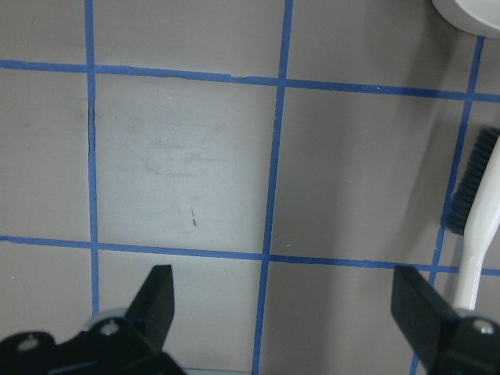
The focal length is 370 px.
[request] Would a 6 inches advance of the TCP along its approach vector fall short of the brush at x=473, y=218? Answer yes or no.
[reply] Yes
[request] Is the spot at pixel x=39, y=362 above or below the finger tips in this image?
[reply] In the image, the spot at pixel x=39, y=362 is below the finger tips.
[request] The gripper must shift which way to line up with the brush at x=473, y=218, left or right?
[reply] To center on the brush at x=473, y=218, the arm must translate right.
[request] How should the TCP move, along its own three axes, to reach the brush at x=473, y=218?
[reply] In the gripper's own frame, the offset from the fingertips to the brush at x=473, y=218 is 9.6 inches right, 2.2 inches down and 11.0 inches forward.
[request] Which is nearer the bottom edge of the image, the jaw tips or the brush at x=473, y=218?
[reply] The jaw tips are nearer the bottom of the image than the brush at x=473, y=218.
